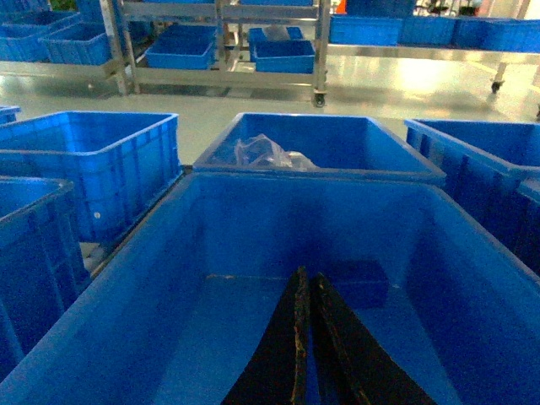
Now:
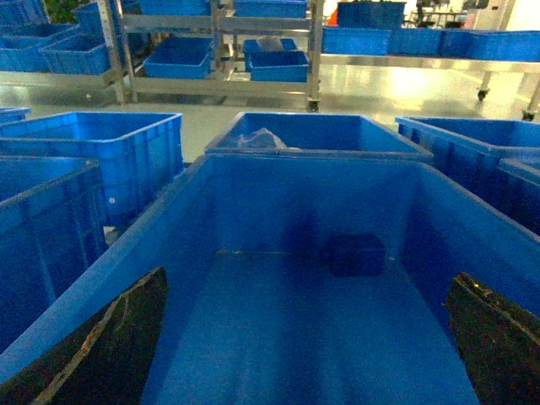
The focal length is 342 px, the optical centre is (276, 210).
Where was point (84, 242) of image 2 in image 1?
[56, 275]
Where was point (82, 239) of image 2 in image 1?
[53, 271]
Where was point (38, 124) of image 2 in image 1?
[25, 126]
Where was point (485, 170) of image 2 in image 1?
[503, 192]
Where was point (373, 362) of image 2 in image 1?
out of view
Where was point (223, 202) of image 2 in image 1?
[212, 225]
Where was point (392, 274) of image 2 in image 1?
[397, 307]
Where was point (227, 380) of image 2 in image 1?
out of view
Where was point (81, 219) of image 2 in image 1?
[53, 250]
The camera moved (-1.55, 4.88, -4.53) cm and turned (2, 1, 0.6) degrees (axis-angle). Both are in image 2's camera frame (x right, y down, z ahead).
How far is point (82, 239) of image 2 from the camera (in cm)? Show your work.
Match in image 1: (53, 271)
Lens distortion: small
With the camera's turn undone = (53, 271) rotated by (-2, -1, -0.6) degrees = (44, 287)
Disparity in y = 287 - 239 = 48 px
Pixels from centre = 287 - 210 = 77 px
Depth = (focal length * move down - pixels from centre * move ahead) / disparity = (342 * 4.88 - 77 * (-4.53)) / 48 = (1668.96 - (-348.81)) / 48 = 2017.77 / 48 = 42.0 cm
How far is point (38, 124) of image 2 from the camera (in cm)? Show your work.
Match in image 1: (25, 126)
Lens distortion: small
With the camera's turn undone = (25, 126) rotated by (-2, -1, -0.6) degrees = (17, 140)
Disparity in x = 17 - 38 = -21 px
Pixels from centre = 17 - 276 = -259 px
Depth = (focal length * move right - pixels from centre * move ahead) / disparity = (342 * (-1.55) - (-259) * (-4.53)) / (-21) = (-530.1 - 1173.27) / (-21) = -1703.37 / (-21) = 81.1 cm
